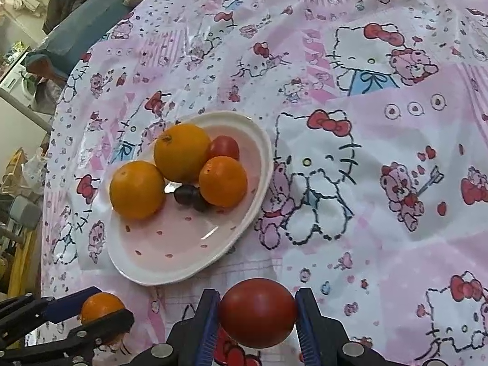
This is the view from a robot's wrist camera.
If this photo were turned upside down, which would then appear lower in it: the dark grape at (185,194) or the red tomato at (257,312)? The dark grape.
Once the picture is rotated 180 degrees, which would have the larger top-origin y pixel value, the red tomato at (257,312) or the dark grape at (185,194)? The dark grape.
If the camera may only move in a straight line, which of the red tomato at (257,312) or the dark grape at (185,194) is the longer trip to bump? The dark grape.
